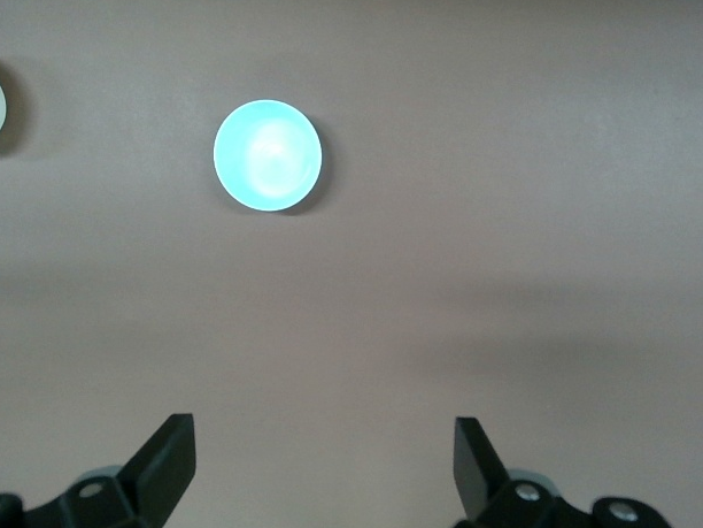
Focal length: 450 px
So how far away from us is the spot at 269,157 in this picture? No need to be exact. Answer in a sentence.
It's about 53 cm away.
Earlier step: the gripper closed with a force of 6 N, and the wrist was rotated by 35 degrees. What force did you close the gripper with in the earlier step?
The gripper closed with a force of 6 N.
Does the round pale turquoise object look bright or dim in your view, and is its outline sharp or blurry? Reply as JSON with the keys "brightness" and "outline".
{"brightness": "bright", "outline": "sharp"}
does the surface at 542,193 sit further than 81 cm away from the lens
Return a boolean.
false
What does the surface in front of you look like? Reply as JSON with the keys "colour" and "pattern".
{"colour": "grey-beige", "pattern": "plain"}
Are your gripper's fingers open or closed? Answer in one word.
Open
